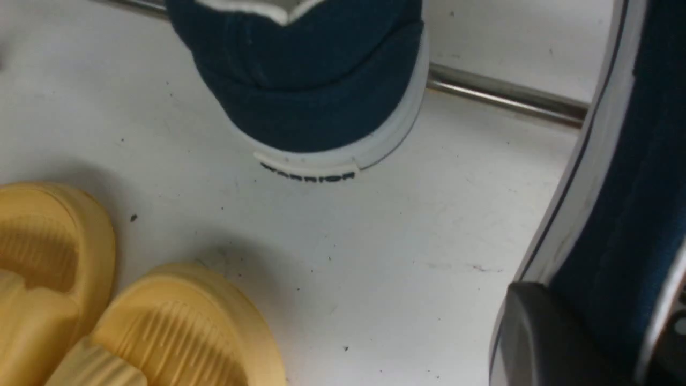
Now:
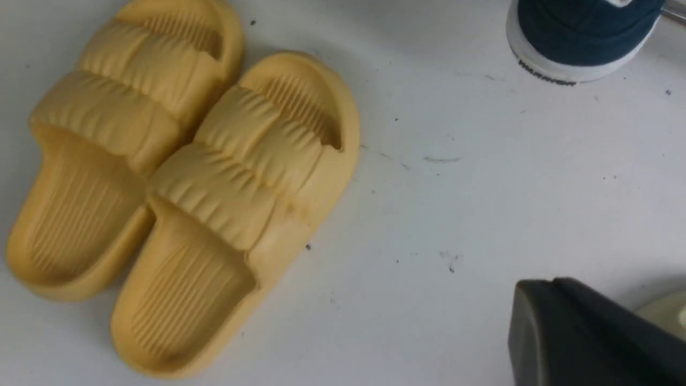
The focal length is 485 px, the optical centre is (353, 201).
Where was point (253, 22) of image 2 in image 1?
[134, 217]
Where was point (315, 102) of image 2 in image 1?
[216, 340]
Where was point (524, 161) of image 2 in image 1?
out of view
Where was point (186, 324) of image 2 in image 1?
out of view
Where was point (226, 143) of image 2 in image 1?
out of view
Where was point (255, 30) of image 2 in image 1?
[138, 228]
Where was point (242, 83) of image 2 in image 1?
[99, 329]
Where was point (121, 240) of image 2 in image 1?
out of view
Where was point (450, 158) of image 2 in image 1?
out of view
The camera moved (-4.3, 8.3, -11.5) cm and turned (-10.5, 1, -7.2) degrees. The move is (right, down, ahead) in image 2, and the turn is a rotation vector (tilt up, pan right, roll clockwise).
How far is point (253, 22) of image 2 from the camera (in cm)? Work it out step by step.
Same point in image 1: (134, 217)
Lens distortion: small
Corrected for the turn = (134, 217) rotated by (10.5, -1, 7.2) degrees = (125, 99)
Parallax in x = 125 - 253 = -128 px
Pixels from centre = 125 - 353 = -228 px
Depth = (focal length * move right - pixels from centre * move ahead) / parallax = (485 * (-4.3) - (-228) * (-11.5)) / (-128) = (-2085.5 - 2622) / (-128) = -4707.5 / (-128) = 36.8 cm
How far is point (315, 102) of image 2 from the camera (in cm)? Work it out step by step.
Same point in image 1: (216, 340)
Lens distortion: small
Corrected for the turn = (216, 340) rotated by (10.5, -1, 7.2) degrees = (201, 230)
Parallax in y = 230 - 102 = 128 px
Pixels from centre = 230 - 201 = 29 px
Depth = (focal length * move down - pixels from centre * move ahead) / parallax = (485 * 8.3 - 29 * (-11.5)) / 128 = (4025.5 - (-333.5)) / 128 = 4359 / 128 = 34.1 cm
